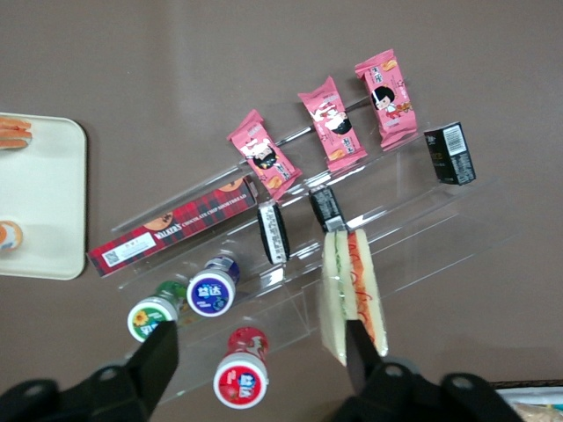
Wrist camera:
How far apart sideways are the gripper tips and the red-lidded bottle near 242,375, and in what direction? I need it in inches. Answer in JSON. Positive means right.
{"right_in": -1.4}

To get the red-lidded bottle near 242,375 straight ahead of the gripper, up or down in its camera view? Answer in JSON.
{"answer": "down"}

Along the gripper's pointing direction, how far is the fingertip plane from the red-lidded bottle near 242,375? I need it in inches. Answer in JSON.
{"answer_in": 7.0}

